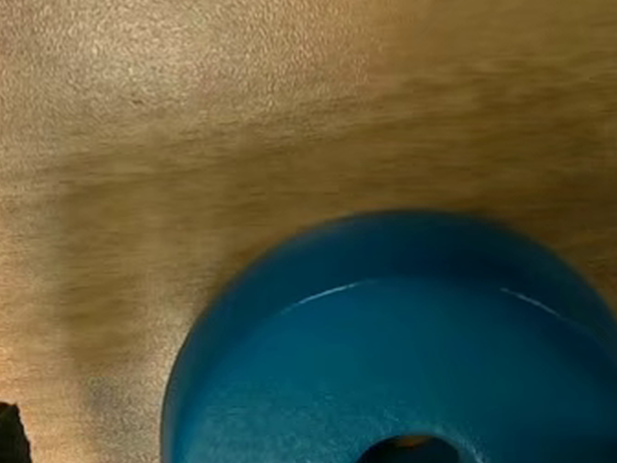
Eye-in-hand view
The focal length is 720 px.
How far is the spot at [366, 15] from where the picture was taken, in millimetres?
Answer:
Around 89 millimetres
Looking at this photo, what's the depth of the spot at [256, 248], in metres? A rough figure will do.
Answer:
Around 0.10 metres
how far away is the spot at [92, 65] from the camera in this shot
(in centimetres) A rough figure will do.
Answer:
Around 9 centimetres
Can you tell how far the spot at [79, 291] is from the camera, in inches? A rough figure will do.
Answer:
Around 4 inches
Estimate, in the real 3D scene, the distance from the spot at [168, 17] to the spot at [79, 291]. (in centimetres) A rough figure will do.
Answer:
Around 4 centimetres
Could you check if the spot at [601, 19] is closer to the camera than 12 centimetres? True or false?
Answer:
True
